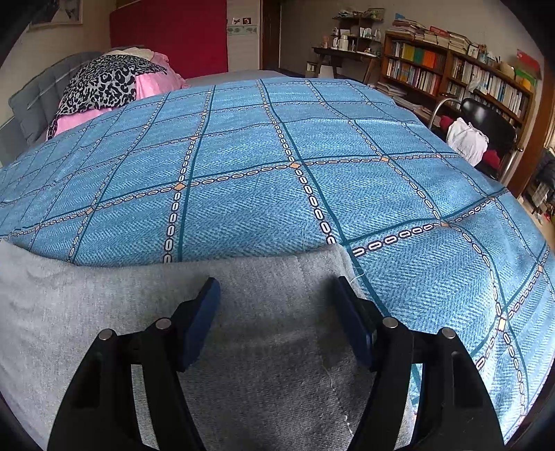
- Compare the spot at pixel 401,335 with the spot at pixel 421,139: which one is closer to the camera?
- The closer one is the spot at pixel 401,335.
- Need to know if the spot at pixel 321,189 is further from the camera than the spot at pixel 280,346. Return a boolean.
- True
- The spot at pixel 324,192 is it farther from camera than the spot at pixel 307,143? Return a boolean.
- False
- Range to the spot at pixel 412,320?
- 9.7 centimeters, roughly.
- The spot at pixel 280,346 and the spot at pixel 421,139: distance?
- About 39.5 centimeters apart.
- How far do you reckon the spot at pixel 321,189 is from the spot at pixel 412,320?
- The distance is about 13.9 centimeters.
